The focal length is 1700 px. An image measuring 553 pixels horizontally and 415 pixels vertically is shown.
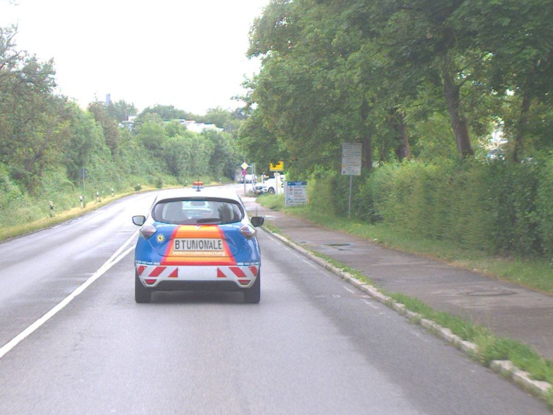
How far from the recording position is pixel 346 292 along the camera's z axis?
25.0 meters

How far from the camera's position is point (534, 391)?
13.0m

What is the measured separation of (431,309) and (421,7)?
15.4 meters

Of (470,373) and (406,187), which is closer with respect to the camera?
(470,373)

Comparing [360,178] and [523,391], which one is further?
[360,178]

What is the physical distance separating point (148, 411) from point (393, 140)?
5775 centimetres

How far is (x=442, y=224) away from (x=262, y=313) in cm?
2518

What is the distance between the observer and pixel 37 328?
1819 centimetres

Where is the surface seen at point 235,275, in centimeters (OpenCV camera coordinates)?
(-53, 87, 2176)

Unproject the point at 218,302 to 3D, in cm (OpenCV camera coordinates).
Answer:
(-77, 125, 2260)

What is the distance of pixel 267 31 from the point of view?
67.5 meters

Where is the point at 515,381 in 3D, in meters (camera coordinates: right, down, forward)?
(1.94, 1.40, 13.84)

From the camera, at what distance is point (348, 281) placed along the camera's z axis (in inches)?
1094

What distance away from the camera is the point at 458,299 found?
2236 centimetres

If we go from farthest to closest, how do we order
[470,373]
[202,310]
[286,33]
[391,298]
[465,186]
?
[286,33] → [465,186] → [391,298] → [202,310] → [470,373]

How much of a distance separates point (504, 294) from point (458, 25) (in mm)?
13623

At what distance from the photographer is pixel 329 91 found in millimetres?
63194

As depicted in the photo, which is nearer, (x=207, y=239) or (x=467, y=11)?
(x=207, y=239)

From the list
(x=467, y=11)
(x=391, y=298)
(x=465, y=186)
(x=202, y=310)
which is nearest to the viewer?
(x=202, y=310)

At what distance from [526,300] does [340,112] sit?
4473cm

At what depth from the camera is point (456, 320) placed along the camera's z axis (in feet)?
60.3

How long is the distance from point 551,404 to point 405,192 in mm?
42670

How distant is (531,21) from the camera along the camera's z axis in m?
30.8
